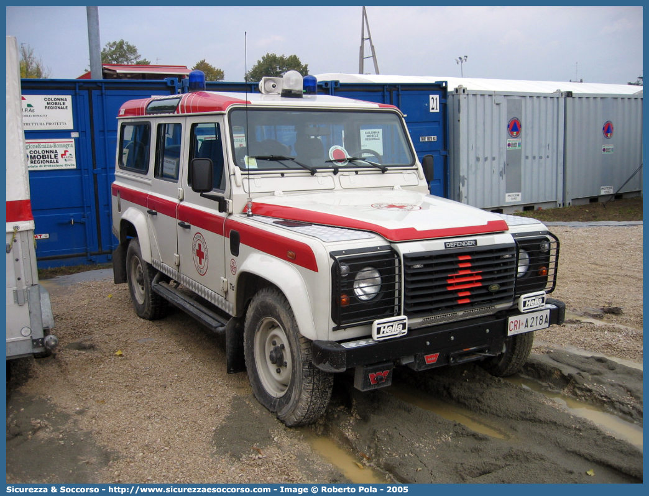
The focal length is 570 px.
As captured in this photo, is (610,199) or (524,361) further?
(610,199)

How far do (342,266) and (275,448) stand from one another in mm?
1260

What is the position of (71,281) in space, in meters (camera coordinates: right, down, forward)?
(-3.58, 0.47, 8.04)

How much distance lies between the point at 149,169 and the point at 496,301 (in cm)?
373

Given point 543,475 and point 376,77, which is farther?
point 376,77

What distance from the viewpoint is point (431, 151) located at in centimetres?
1134

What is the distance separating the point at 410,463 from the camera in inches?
131

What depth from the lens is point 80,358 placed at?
510 centimetres

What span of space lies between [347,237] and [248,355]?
1282 mm

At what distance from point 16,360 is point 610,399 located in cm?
483

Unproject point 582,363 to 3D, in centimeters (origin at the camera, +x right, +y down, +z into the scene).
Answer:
(210, 94, 462)

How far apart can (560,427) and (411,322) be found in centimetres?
127

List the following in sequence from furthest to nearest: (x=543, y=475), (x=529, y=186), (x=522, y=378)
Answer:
(x=529, y=186) > (x=522, y=378) > (x=543, y=475)

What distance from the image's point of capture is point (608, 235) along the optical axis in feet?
33.0

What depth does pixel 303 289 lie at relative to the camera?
3.35 metres

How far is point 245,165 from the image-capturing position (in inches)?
170

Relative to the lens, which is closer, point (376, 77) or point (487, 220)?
point (487, 220)

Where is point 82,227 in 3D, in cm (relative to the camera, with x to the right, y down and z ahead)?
(-376, -32, 880)

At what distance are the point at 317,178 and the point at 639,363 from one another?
3.05 m

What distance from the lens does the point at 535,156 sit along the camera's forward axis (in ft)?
43.1

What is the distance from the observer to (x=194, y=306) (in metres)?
4.99

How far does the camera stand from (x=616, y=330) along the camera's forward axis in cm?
539

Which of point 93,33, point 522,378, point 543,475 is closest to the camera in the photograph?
point 543,475
